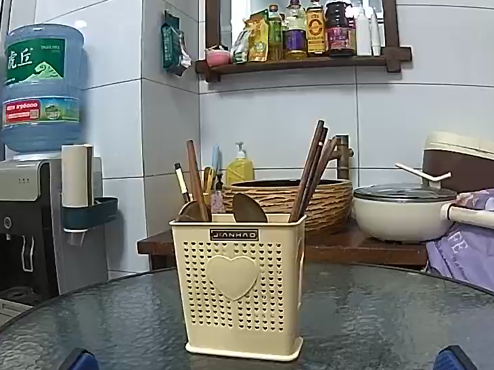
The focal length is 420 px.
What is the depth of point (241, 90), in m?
1.490
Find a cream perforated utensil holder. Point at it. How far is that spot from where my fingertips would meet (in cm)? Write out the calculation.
Where the fingertips would meet: at (268, 343), depth: about 12.9 cm
Cream perforated utensil holder: at (240, 272), depth: about 43.8 cm
Ahead = object depth - fingertip depth = 43.8 - 12.9 = 30.9 cm
Right of the fingertips: about -2.6 cm
Down from the fingertips: about 1.0 cm
Distance = sqrt(ahead^2 + right^2 + down^2) = sqrt(30.9^2 + (-2.6)^2 + 1.0^2) = 31.0 cm
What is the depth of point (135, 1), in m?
1.118
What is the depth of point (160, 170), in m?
1.293
